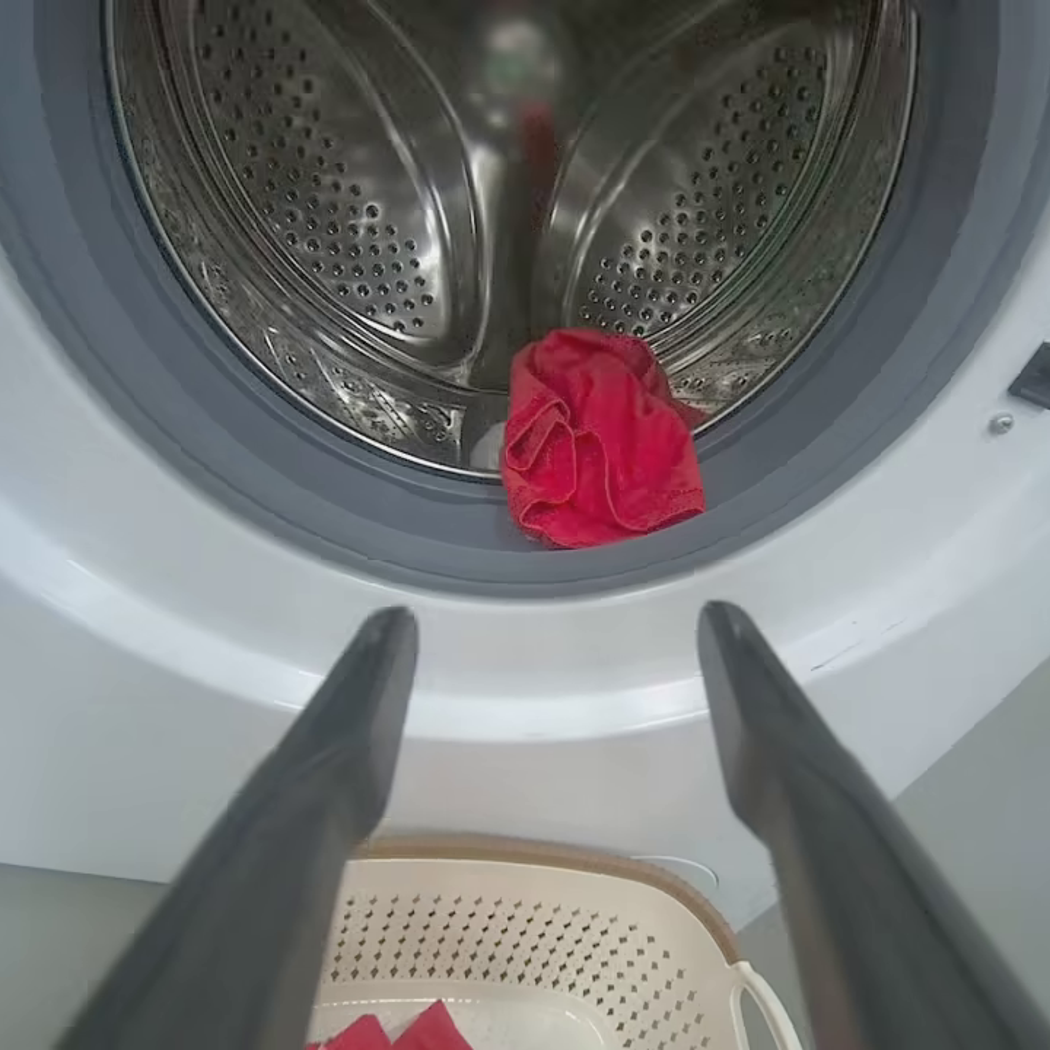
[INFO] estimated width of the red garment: 9 centimetres
